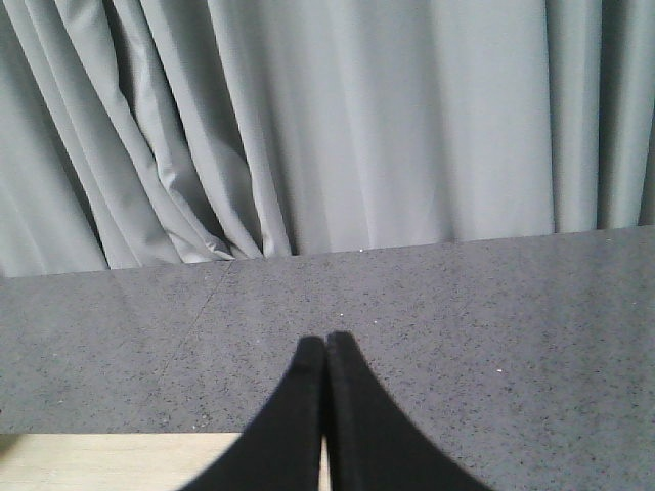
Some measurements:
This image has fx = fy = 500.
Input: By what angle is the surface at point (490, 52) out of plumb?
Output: about 2 deg
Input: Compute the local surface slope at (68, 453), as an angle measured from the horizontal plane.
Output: about 0 deg
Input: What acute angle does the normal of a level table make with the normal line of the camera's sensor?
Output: about 63 deg
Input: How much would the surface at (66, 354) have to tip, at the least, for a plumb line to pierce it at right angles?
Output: about 0 deg
